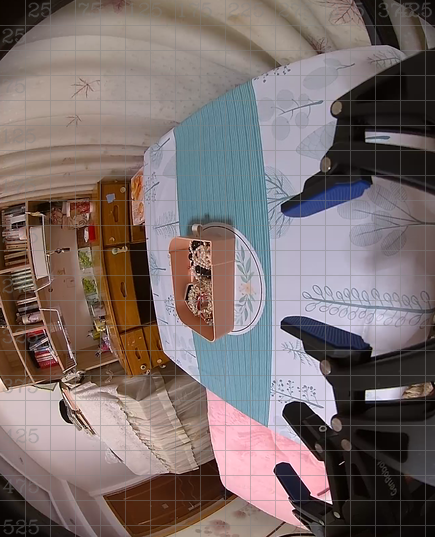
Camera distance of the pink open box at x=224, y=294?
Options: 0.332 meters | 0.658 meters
0.332 meters
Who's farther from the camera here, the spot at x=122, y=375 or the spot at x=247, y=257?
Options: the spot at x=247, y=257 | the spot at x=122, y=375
the spot at x=122, y=375
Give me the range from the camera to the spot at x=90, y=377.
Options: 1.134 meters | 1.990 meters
1.134 meters
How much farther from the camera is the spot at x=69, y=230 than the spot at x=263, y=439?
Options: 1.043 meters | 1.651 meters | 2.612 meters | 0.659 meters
0.659 meters
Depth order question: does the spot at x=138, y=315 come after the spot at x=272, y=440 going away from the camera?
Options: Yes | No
Yes
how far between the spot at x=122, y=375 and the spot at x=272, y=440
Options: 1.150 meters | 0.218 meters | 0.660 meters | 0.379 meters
1.150 meters
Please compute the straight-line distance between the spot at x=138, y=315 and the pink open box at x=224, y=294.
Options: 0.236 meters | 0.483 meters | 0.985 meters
0.985 meters
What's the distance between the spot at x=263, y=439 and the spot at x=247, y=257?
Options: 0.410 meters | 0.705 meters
0.705 meters
